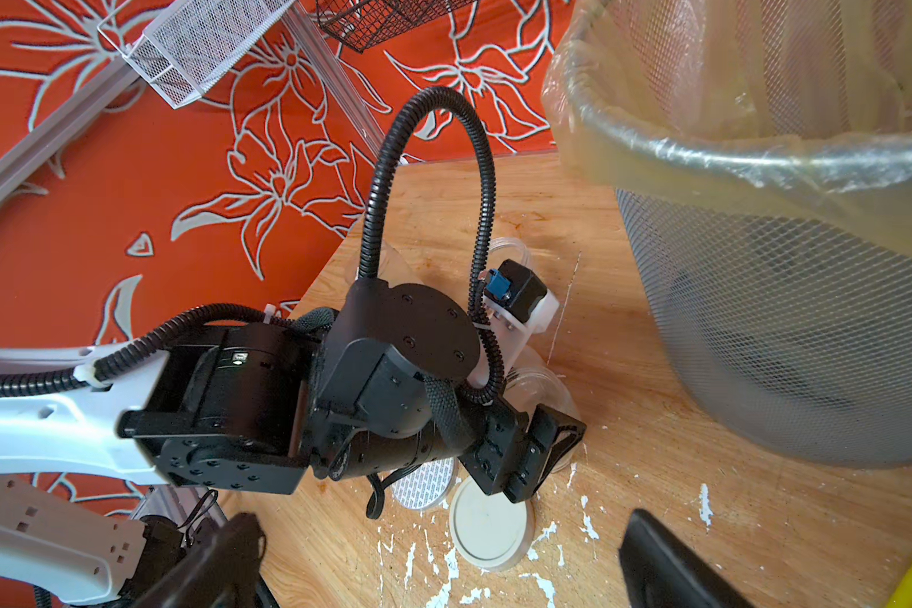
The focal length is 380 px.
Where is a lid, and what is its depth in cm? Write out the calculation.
Position in the image: (489, 523)
Opposite edges: (449, 511), (528, 545)
Size in pixels = sqrt((528 - 449)**2 + (545 - 511)**2) = 86 px
Physical size ~ 8.7 cm
Distance = focal length * physical size / size in pixels = 380 * 8.7 / 86 = 38.4 cm
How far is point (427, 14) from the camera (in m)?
0.60
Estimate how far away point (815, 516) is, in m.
0.27
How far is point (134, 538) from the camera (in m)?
0.42
